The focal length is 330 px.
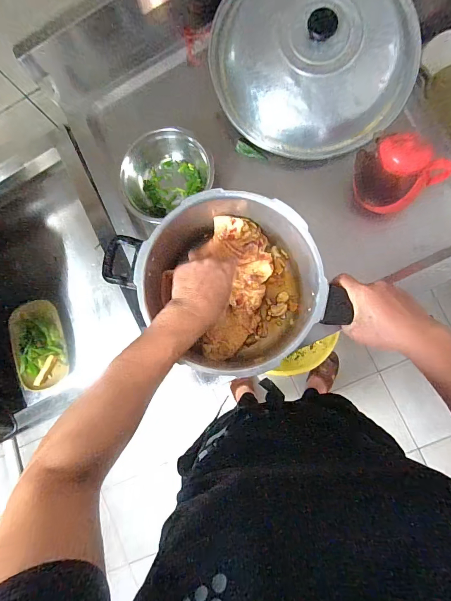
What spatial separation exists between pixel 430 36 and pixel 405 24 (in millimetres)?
445

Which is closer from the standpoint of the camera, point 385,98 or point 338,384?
point 385,98

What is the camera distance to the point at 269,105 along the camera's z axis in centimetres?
54.7

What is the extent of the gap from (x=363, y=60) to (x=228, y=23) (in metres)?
0.225

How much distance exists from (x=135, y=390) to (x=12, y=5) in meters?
0.617

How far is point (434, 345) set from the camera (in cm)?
36.3

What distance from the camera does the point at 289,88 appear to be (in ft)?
1.740

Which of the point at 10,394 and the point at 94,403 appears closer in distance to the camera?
the point at 94,403

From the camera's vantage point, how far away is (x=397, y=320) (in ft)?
1.255

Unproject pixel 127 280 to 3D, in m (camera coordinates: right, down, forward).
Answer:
(-0.132, -0.026, 0.441)

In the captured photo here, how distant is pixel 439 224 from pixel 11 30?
0.756 m

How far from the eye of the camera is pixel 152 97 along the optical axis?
0.663 m

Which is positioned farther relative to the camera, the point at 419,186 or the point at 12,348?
the point at 12,348

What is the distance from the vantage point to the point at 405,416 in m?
1.225

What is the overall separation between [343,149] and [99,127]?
0.463 metres

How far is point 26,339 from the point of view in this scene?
759mm

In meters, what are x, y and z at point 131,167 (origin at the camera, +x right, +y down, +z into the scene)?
(-0.162, -0.229, 0.573)

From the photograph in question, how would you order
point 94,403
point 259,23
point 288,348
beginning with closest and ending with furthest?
point 94,403 < point 288,348 < point 259,23

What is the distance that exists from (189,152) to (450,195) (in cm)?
43.7

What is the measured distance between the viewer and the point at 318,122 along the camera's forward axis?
1.791ft

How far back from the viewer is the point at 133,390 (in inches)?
13.07

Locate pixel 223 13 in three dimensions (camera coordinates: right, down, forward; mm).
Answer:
(-3, -468, 555)

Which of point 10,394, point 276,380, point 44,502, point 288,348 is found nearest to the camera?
point 44,502
